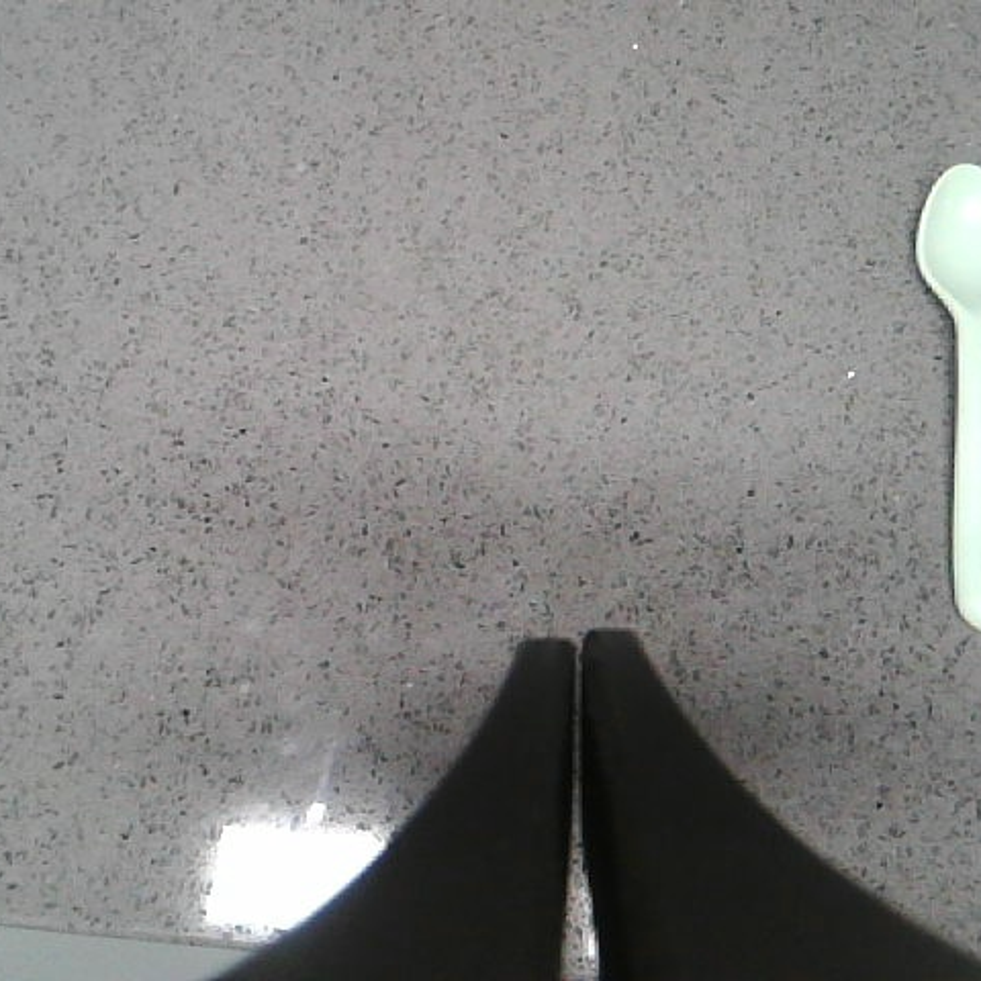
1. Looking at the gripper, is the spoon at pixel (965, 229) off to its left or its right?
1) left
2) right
2
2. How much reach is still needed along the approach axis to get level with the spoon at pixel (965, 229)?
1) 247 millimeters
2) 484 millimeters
1
